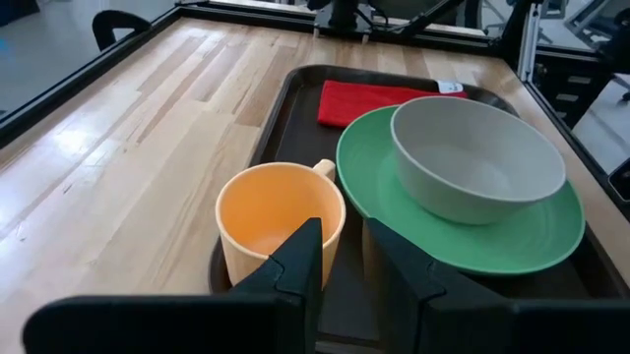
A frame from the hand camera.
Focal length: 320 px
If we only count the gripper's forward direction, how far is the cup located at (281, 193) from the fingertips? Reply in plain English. Only counting the approach direction, the cup located at (281, 193) is forward of the fingertip plane by 13.8 centimetres.
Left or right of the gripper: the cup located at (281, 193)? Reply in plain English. The side of the gripper that the cup located at (281, 193) is on is the left.
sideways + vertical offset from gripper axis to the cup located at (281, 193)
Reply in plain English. The in-plane displacement from the gripper axis to the cup located at (281, 193) amounts to 4.0 centimetres left and 4.1 centimetres down.
